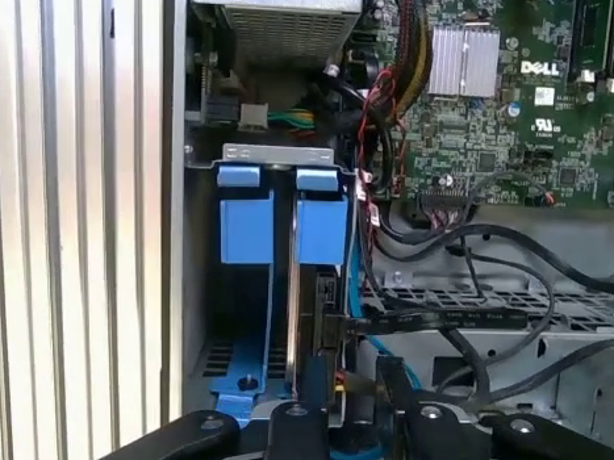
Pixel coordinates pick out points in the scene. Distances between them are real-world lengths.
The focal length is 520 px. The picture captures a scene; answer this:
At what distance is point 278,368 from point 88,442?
21.5 cm

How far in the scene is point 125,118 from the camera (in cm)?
35.6

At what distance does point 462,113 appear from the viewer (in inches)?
13.54

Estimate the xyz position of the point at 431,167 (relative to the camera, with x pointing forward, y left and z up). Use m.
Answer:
(0.349, -0.084, 0.042)

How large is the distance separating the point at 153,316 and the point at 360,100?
21.9cm

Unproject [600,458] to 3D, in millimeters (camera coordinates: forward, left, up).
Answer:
(89, -51, -39)

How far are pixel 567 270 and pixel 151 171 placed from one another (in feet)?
0.976

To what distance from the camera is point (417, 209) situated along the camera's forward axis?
35.4 centimetres

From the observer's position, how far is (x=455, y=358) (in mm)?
286

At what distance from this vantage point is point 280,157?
0.208m

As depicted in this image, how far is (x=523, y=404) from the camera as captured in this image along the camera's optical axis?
0.962 feet

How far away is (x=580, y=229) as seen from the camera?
0.376 metres

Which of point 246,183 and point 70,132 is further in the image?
point 70,132

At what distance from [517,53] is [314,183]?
0.701ft

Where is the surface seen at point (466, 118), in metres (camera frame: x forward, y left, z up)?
(0.344, -0.106, 0.074)

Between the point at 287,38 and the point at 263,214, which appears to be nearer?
the point at 263,214

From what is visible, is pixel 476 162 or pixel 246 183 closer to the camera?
pixel 246 183

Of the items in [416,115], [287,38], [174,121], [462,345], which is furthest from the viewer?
[416,115]

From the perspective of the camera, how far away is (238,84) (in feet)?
0.820

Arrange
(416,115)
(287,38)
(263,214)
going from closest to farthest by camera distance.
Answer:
1. (263,214)
2. (287,38)
3. (416,115)

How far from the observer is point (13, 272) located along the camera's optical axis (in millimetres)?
364

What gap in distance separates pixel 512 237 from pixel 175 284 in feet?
0.848

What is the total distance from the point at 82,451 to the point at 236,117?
0.301m
